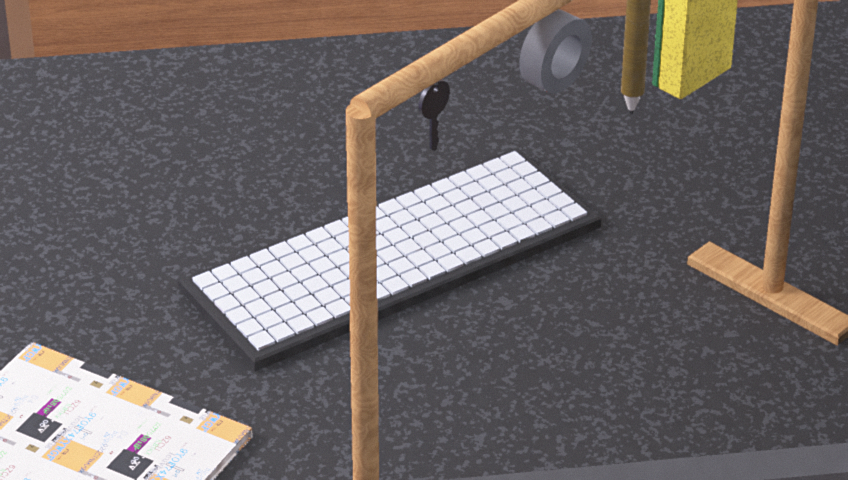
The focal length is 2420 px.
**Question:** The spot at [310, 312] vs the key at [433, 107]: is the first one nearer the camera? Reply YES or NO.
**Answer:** NO.

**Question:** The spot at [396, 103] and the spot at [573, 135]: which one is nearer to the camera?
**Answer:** The spot at [396, 103].

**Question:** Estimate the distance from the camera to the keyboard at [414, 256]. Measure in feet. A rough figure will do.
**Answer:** 7 feet.

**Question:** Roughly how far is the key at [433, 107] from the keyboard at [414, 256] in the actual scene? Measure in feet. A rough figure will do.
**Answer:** 2 feet.

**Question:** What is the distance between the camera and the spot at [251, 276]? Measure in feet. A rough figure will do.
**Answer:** 7 feet.

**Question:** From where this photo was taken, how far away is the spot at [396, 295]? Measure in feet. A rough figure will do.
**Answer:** 7 feet.

